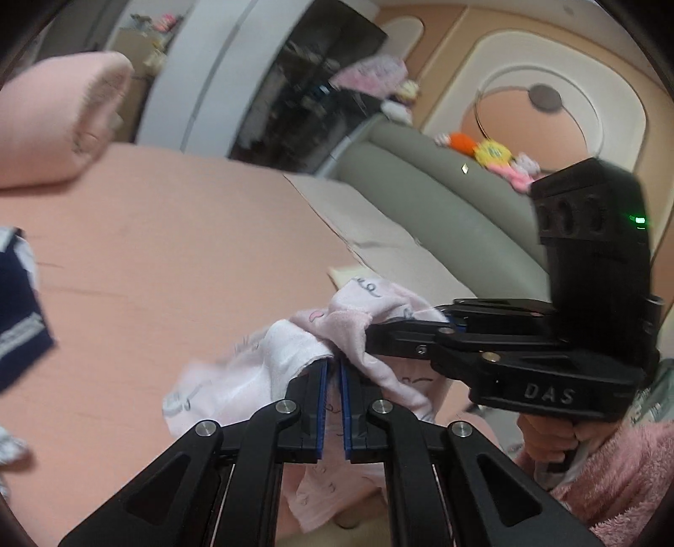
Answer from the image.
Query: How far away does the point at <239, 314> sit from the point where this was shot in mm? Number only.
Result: 434
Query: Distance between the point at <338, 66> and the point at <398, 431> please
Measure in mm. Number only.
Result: 2160
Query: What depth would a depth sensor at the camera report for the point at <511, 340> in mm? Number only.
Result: 94
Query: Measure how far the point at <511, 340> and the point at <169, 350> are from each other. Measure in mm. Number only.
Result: 390
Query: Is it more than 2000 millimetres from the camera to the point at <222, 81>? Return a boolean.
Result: false
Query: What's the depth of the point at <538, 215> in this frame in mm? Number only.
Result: 93
